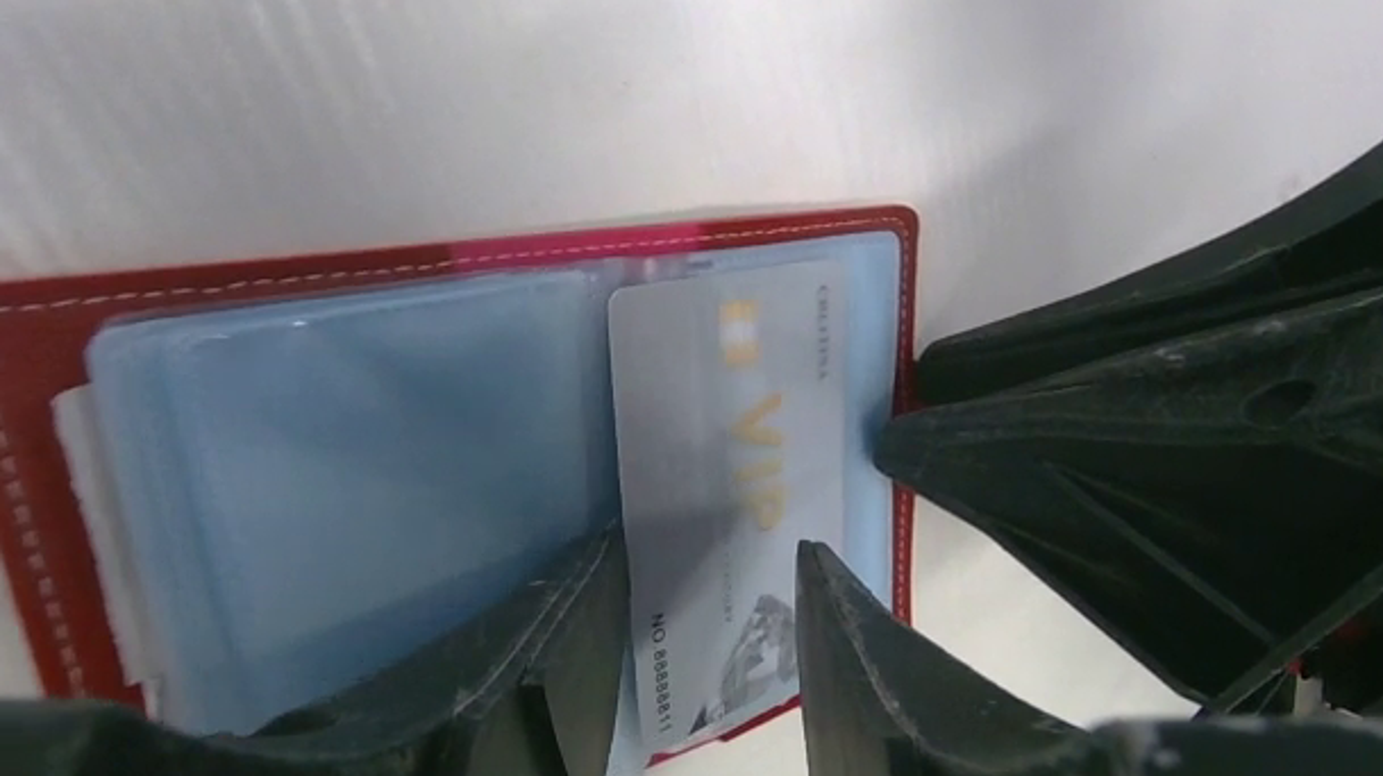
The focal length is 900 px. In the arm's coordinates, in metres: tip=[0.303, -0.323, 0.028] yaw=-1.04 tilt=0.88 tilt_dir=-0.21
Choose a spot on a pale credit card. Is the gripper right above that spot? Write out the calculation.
Pale credit card: at (723, 359)
Where the gripper would land: (656, 538)
Gap right in the image ≈ 0.014 m
Gap up in the image ≈ 0.030 m
Image right, in the arm's axes = (cos(yaw), sin(yaw)) = (cos(-1.04), sin(-1.04)) = (0.506, -0.862)
Image up, in the arm's axes = (-sin(yaw), cos(yaw)) = (0.862, 0.506)
Move = gap right × image right + gap up × image up = 0.014 × (0.506, -0.862) + 0.030 × (0.862, 0.506) = (0.033, 0.003) m
New position = tip + move = (0.303, -0.323) + (0.033, 0.003) = (0.336, -0.320) m
Distance to move = √(0.033² + 0.003²) = 0.033 m
Lined up (within 0.02 m)? 0.033 ≥ 0.02, so no
